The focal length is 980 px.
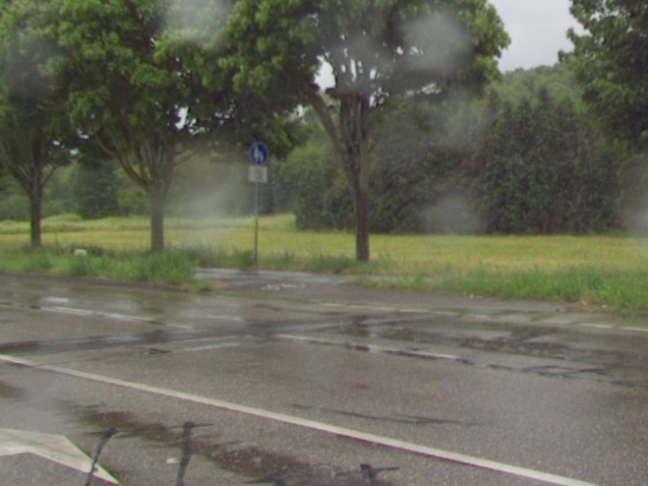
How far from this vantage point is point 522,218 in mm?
58105

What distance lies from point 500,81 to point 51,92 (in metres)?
13.7

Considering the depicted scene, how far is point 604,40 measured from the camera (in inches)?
790

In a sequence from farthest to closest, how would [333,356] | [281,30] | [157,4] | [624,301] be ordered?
[157,4]
[281,30]
[624,301]
[333,356]

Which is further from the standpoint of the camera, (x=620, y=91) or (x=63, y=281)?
(x=63, y=281)

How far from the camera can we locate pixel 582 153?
54445 millimetres

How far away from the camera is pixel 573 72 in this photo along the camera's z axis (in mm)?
21159

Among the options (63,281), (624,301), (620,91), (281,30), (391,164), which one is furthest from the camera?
(391,164)

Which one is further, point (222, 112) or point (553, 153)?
point (553, 153)

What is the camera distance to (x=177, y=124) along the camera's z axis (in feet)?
98.4

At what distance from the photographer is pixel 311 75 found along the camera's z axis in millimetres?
26967

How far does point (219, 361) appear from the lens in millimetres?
10368

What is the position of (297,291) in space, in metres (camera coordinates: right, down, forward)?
(-0.49, 0.96, 20.12)

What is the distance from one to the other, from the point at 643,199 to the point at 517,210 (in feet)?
28.9

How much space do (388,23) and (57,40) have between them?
1148 centimetres

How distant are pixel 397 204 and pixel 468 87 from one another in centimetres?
4430

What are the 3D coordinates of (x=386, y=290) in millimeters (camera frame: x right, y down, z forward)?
(1282, 927, 19655)

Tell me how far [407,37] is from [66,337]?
12.1 metres

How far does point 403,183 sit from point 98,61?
3935cm

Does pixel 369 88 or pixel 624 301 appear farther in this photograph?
pixel 369 88

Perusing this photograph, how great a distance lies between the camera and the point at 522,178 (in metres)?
58.2

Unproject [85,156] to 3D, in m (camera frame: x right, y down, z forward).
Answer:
(-8.82, -3.16, 38.03)

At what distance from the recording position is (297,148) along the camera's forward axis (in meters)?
32.9
